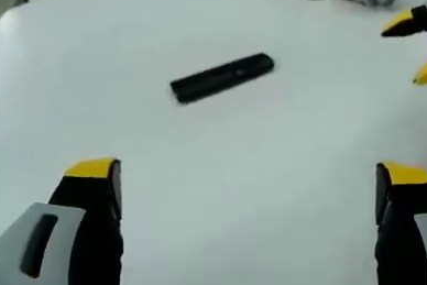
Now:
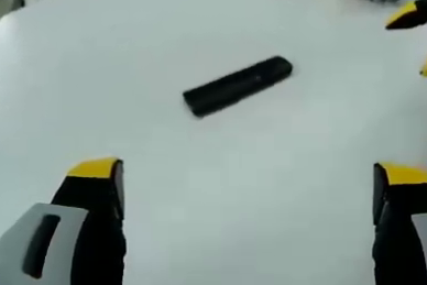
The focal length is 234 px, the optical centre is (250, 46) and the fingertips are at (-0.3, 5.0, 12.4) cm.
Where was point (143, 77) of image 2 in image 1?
[139, 73]
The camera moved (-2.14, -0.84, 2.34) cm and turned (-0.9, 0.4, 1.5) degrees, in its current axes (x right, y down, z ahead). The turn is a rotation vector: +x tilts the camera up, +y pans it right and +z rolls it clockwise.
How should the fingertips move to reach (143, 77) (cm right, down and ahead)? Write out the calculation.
In image 1: (139, 73)
Lens distortion: too large to triangulate
Depth by eye ≈ 30.8 cm
Right of the camera ≈ -15.3 cm
Down from the camera ≈ 4.4 cm
From the fingertips = (right, down, depth) − fingertips = (-15.3, 4.4, 30.8) − (-0.3, 5.0, 12.4) = (-15.0, -0.6, 18.4) cm
If I closed now, would that point be between the fingertips? no
